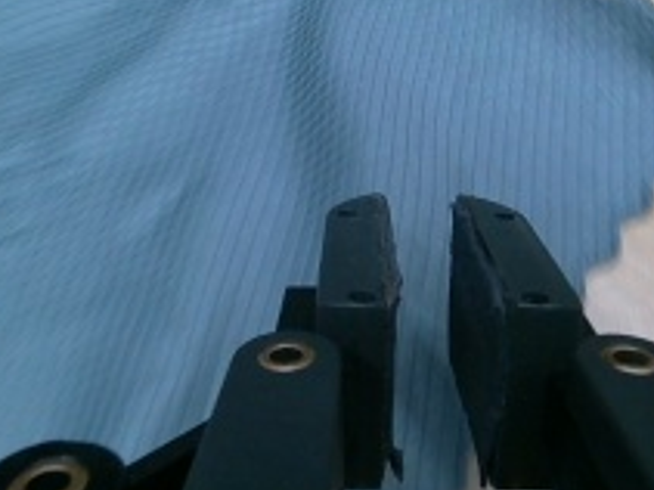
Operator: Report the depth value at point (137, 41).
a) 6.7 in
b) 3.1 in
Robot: a) 6.7 in
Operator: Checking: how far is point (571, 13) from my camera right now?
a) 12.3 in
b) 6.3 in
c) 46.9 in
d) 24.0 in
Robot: b) 6.3 in
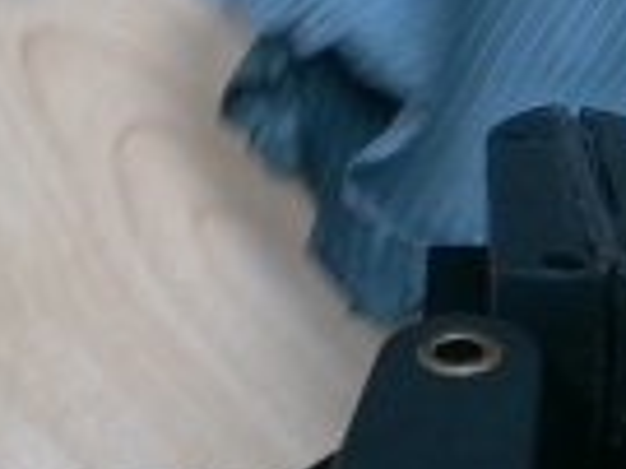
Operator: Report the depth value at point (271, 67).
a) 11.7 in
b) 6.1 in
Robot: b) 6.1 in
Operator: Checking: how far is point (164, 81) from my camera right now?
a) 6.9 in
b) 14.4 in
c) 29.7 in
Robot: a) 6.9 in
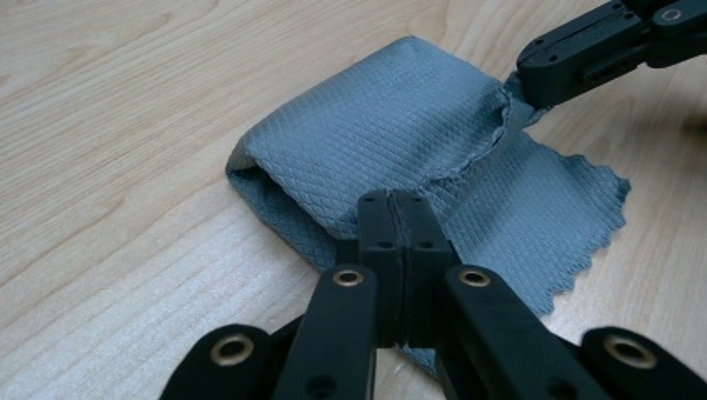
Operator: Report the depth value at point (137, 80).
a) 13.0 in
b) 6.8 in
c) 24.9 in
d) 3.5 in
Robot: b) 6.8 in
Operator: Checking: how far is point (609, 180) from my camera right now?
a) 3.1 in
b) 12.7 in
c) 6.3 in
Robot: c) 6.3 in
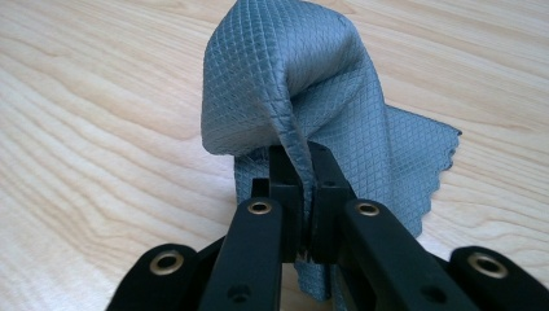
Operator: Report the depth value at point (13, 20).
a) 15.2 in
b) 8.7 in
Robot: b) 8.7 in
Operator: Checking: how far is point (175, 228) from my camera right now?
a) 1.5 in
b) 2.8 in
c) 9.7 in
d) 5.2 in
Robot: d) 5.2 in
